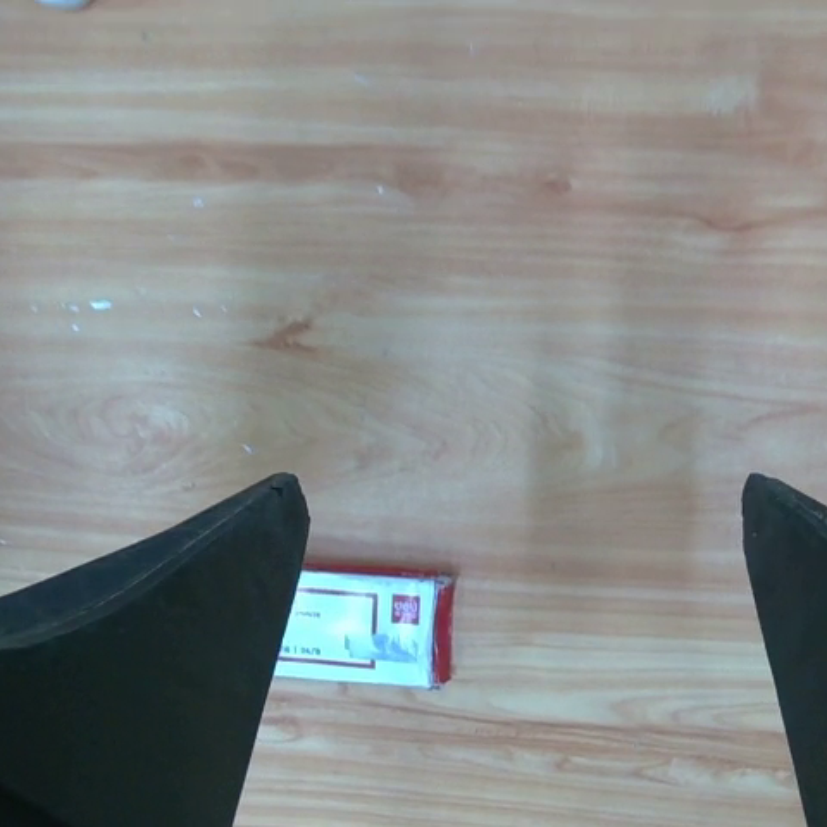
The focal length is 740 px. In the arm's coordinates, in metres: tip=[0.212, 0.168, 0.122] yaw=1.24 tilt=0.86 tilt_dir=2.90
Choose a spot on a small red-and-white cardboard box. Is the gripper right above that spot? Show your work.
Small red-and-white cardboard box: pixel (366, 636)
Where the gripper would land: (541, 454)
Gap right in the image ≈ -0.061 m
Gap up in the image ≈ -0.063 m
Image right, in the arm's axes = (cos(yaw), sin(yaw)) = (cos(1.24), sin(1.24)) = (0.325, 0.946)
Image up, in the arm's axes = (-sin(yaw), cos(yaw)) = (-0.946, 0.325)
Move = gap right * image right + gap up * image up = -0.061 * (0.325, 0.946) + (-0.063) * (-0.946, 0.325) = (0.040, -0.078) m
Target = tip + move = (0.212, 0.168) + (0.040, -0.078) = (0.252, 0.090) m
Distance to move = sqrt(0.040^2 + (-0.078)^2) = 0.088 m
Lined up (within 0.02 m)? 0.088 >= 0.02, so no
